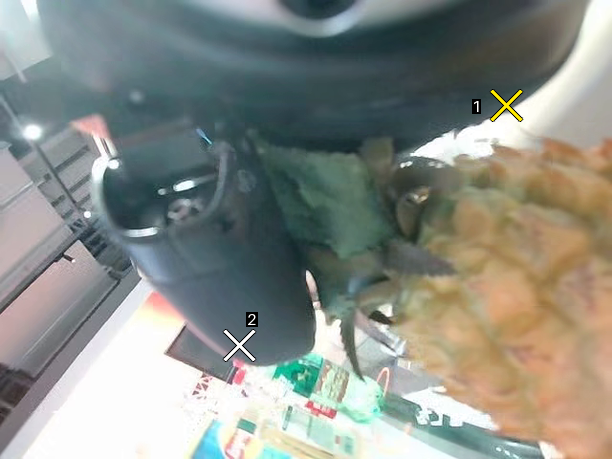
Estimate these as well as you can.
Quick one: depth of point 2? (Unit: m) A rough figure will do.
0.07 m
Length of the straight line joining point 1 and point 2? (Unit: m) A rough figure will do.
0.08 m
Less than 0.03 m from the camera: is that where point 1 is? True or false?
false
